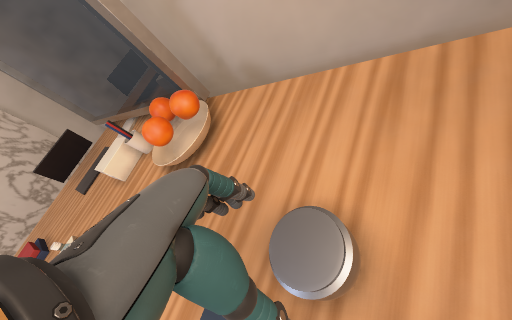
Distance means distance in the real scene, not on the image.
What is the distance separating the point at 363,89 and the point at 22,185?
269.8 cm

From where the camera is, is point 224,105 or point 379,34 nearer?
point 379,34

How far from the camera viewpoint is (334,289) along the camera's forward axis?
0.239 metres

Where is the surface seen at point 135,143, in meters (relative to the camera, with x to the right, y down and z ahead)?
(-0.470, -0.064, 0.832)

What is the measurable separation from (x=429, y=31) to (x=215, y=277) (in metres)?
0.640

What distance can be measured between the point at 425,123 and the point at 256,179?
1.031 ft

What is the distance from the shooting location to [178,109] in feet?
1.962

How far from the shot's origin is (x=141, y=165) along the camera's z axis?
86.3 cm

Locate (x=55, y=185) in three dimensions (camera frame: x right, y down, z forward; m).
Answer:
(-1.903, 0.242, 2.026)

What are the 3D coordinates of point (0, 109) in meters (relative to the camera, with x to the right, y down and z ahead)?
(-2.118, -0.419, 1.769)

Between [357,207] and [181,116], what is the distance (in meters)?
0.515

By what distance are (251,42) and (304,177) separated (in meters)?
0.482

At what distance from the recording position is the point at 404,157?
325mm

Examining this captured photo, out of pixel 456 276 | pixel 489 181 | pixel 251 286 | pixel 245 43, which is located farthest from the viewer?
pixel 245 43

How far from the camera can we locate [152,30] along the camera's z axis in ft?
2.504

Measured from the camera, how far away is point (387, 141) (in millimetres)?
351

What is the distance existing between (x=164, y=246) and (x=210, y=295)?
0.033 meters

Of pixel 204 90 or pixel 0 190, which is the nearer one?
pixel 204 90

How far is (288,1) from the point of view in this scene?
1.692 ft

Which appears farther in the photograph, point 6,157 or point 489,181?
point 6,157

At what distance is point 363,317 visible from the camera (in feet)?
0.853

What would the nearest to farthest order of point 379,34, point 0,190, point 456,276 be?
point 456,276
point 379,34
point 0,190

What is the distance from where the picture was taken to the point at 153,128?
23.00 inches
